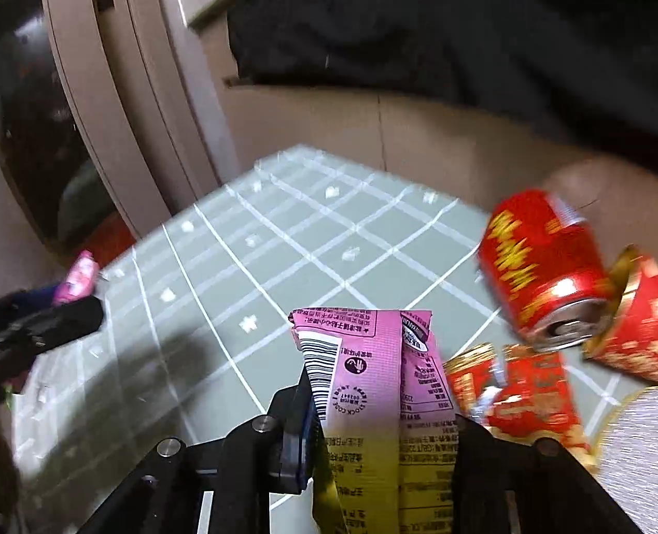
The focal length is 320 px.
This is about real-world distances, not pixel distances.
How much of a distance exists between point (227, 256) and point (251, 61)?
1.109 feet

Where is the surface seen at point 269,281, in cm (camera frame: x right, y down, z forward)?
(-4.8, 1.2, 25.5)

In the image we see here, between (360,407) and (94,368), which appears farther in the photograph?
(94,368)

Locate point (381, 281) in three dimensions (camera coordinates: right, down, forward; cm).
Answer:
(3.8, 1.1, 23.0)

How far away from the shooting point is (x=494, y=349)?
168mm

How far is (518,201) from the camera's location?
0.626 feet

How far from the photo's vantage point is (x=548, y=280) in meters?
0.142

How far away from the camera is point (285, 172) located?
39.6cm

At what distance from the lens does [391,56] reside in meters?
0.228

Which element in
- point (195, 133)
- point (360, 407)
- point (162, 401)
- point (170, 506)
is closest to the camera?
point (170, 506)

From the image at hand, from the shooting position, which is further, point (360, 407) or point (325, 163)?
point (325, 163)

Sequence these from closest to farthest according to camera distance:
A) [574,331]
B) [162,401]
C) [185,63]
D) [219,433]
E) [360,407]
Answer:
[360,407] → [574,331] → [219,433] → [162,401] → [185,63]

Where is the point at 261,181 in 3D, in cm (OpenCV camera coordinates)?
(-8.8, -11.1, 39.4)

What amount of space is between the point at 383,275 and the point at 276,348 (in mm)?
94

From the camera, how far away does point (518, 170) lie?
0.214 m

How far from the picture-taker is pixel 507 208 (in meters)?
0.194

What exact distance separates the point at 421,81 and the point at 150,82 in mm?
621

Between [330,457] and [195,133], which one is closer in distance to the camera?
[330,457]

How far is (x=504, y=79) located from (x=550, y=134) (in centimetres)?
5.1

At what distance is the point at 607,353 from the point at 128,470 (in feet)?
0.991

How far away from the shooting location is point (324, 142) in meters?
0.413

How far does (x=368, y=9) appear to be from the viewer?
8.21 inches

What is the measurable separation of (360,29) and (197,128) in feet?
1.756
